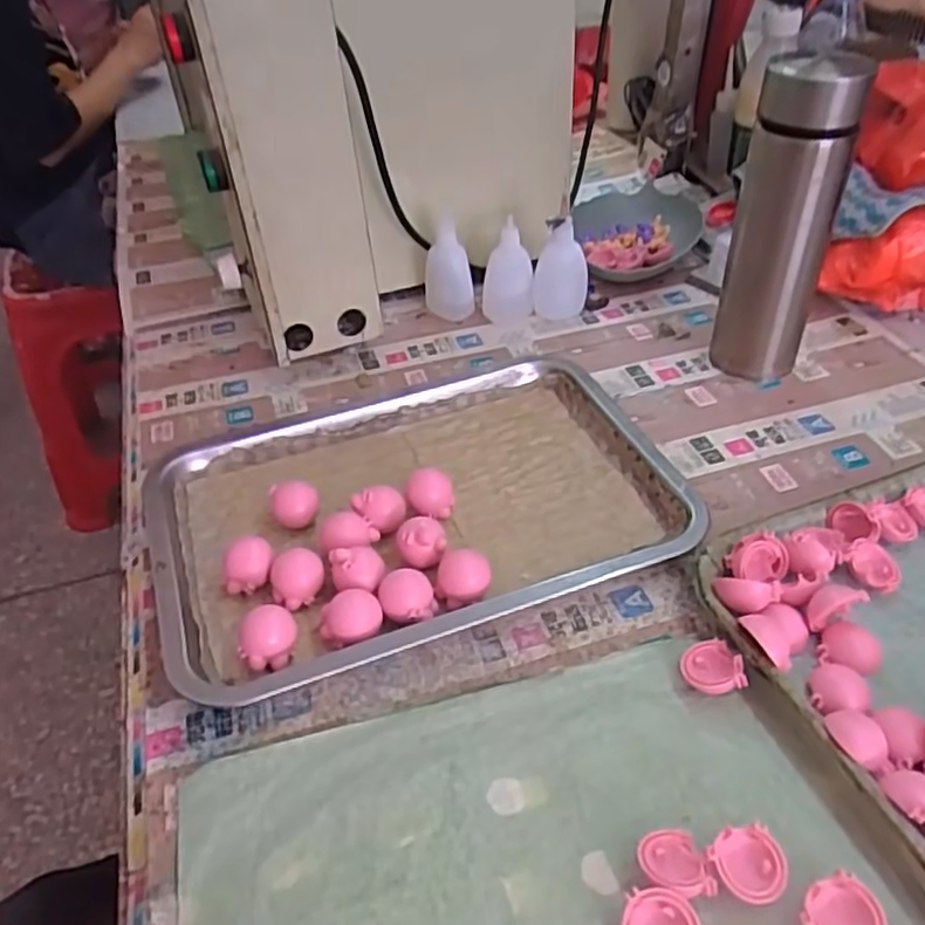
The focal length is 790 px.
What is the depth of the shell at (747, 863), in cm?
32.2
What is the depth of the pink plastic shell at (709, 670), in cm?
39.5
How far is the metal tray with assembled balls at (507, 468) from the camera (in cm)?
48.9
